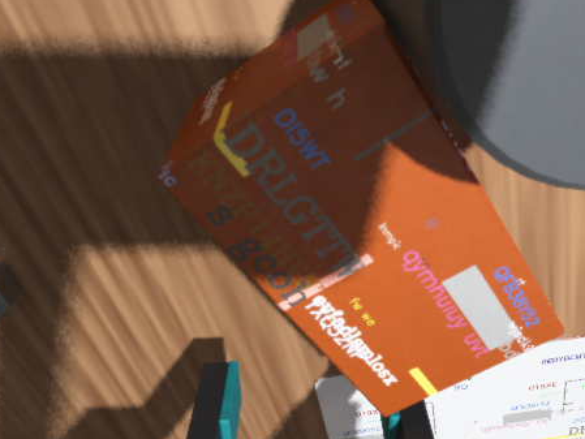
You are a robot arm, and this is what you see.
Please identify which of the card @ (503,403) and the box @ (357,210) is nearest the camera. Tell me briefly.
Pretty sure it's the box.

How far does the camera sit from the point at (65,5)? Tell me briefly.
Its depth is about 9.6 cm.

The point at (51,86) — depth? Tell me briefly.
10.4 cm or so.

